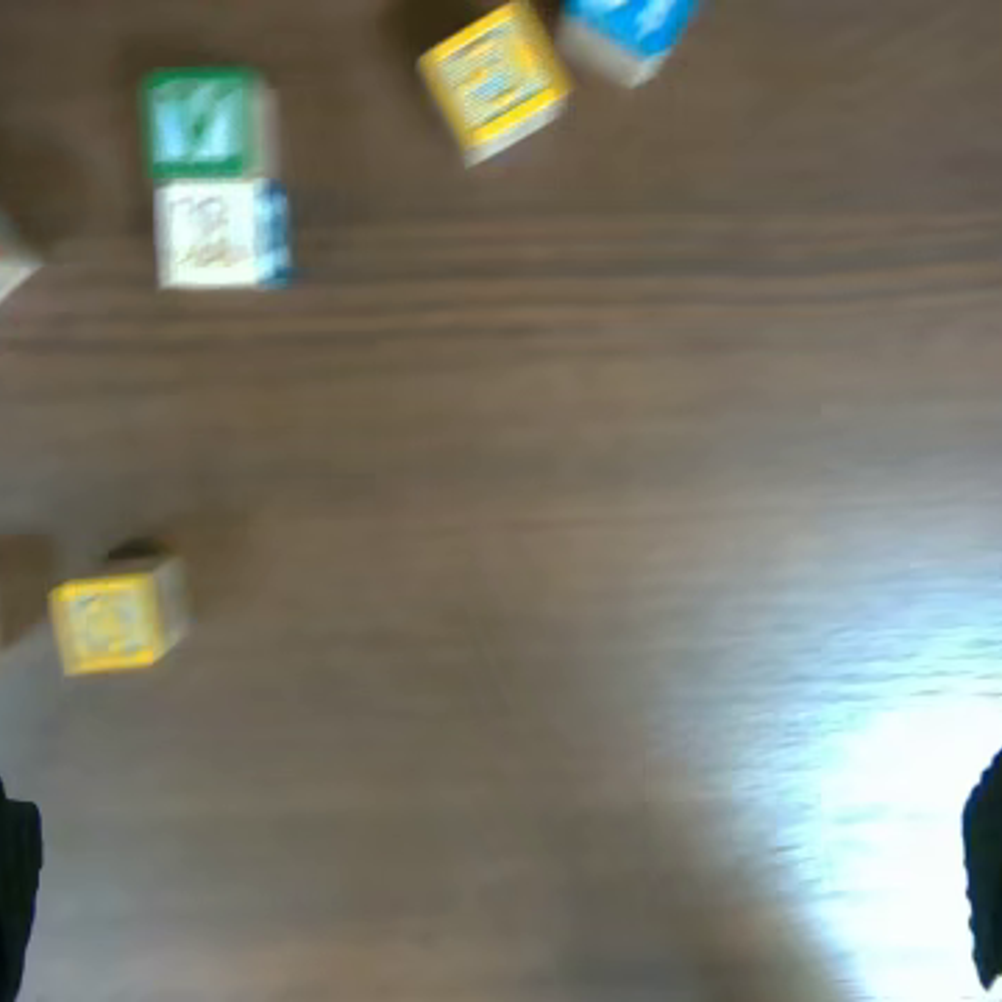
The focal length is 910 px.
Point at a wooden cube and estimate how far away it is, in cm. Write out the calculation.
Pixel: (494, 70)
Opposite edges: (443, 108), (552, 53)
Span in pixels = √((552 − 443)² + (108 − 53)²) = 122 px
Actual span ≈ 3.6 cm
Distance from the camera = focal length × actual span / span in pixels = 910 × 3.6 / 122 = 26.9 cm
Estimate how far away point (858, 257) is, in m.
0.303
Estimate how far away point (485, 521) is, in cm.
32.2
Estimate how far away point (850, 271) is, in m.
0.304
